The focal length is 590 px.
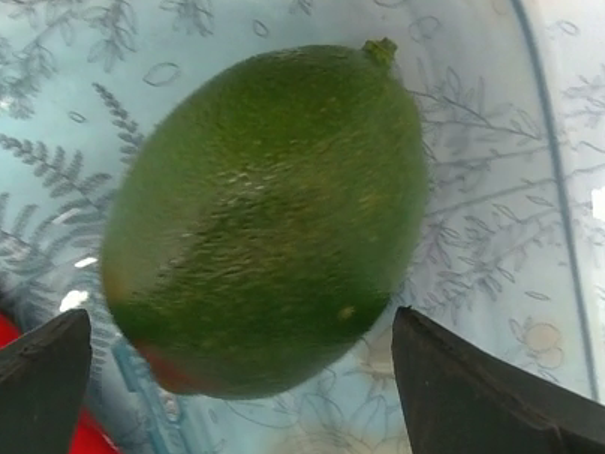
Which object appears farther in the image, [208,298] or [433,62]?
[433,62]

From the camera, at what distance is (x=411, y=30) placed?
0.511 feet

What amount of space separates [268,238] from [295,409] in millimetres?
102

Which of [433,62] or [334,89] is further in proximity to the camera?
[433,62]

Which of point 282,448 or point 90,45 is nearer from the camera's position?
point 90,45

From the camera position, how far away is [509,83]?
0.16 m

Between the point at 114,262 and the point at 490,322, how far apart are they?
11.4 cm

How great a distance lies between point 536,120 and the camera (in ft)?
0.53

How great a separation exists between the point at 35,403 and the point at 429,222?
114 mm

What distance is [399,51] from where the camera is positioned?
0.517 ft

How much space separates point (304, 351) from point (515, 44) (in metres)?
0.10

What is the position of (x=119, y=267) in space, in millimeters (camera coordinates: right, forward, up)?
(-39, 122, -9)

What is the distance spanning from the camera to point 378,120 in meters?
0.12

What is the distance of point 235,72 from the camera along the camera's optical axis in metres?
0.13

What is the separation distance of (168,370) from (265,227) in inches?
1.63

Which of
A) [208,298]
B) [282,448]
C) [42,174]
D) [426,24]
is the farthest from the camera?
[282,448]

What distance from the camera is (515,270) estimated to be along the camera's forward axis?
0.574 ft

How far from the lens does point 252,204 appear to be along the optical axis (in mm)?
114

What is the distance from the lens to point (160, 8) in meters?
0.16

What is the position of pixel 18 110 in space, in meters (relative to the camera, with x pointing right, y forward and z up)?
(-0.085, 0.171, 0.035)

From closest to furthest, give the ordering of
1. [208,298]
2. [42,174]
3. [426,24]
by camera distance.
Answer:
[208,298] → [426,24] → [42,174]

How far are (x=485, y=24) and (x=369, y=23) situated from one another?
0.095 feet

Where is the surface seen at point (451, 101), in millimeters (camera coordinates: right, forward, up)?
(39, 161, 33)
